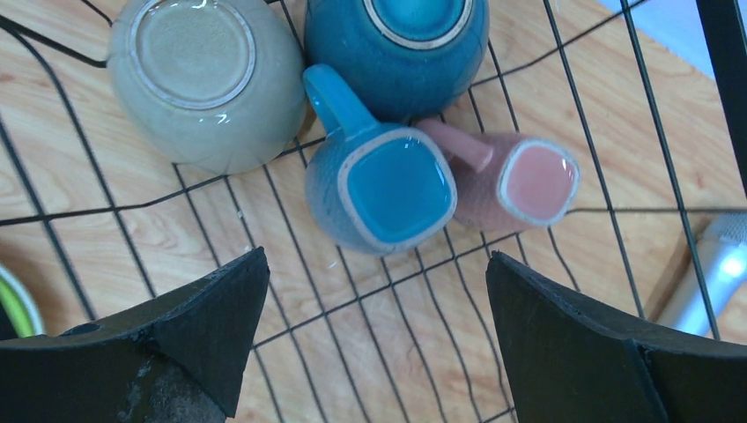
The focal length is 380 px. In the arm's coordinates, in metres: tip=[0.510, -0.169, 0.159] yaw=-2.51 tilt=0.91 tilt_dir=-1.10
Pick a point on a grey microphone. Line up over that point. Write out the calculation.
Grey microphone: at (722, 242)
Going straight down, the gripper lands at: (367, 254)
Offset right in the image ≈ 0.325 m
Offset up in the image ≈ -0.003 m
Image right, in the arm's axes = (cos(yaw), sin(yaw)) = (cos(-2.51), sin(-2.51)) = (-0.807, -0.590)
Image up, in the arm's axes = (-sin(yaw), cos(yaw)) = (0.590, -0.807)
Move = offset right × image right + offset up × image up = 0.325 × (-0.807, -0.590) + (-0.003) × (0.590, -0.807) = (-0.264, -0.189) m
New position = tip + move = (0.510, -0.169) + (-0.264, -0.189) = (0.246, -0.358) m
Length of the move = √((-0.264)² + (-0.189)²) = 0.325 m
Already lined up (within 0.02 m)? 0.325 ≥ 0.02, so no
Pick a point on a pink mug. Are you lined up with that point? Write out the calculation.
Pink mug: at (517, 174)
Going straight down, the gripper lands at: (367, 254)
Offset right in the image ≈ 0.079 m
Offset up in the image ≈ 0.040 m
Image right, in the arm's axes = (cos(yaw), sin(yaw)) = (cos(-2.51), sin(-2.51)) = (-0.807, -0.590)
Image up, in the arm's axes = (-sin(yaw), cos(yaw)) = (0.590, -0.807)
Move = offset right × image right + offset up × image up = 0.079 × (-0.807, -0.590) + 0.040 × (0.590, -0.807) = (-0.040, -0.079) m
New position = tip + move = (0.510, -0.169) + (-0.040, -0.079) = (0.470, -0.248) m
Length of the move = √((-0.040)² + (-0.079)²) = 0.089 m
Lined up (within 0.02 m)? 0.089 ≥ 0.02, so no
